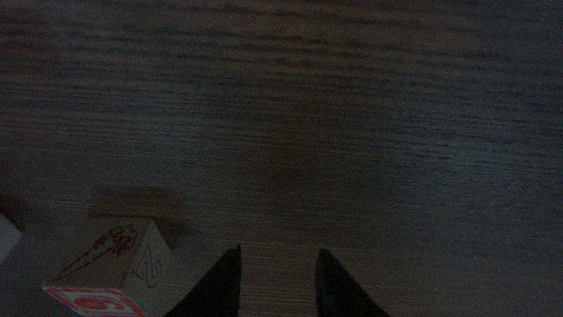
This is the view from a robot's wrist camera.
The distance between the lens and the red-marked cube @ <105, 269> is one hundred three millimetres.
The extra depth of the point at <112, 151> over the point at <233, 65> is twenty-two millimetres.
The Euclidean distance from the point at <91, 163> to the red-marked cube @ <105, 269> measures thirty-nine millimetres.
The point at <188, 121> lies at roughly eighty-five millimetres from the camera.
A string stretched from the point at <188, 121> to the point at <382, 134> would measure fifty-eight millimetres.
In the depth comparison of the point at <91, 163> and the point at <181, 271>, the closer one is the point at <91, 163>.
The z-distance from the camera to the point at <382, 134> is eighty-five millimetres.
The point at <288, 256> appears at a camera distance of one hundred thirty-six millimetres.
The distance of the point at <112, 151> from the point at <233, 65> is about fifty-three millimetres.
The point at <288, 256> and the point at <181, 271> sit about sixty millimetres from each other.
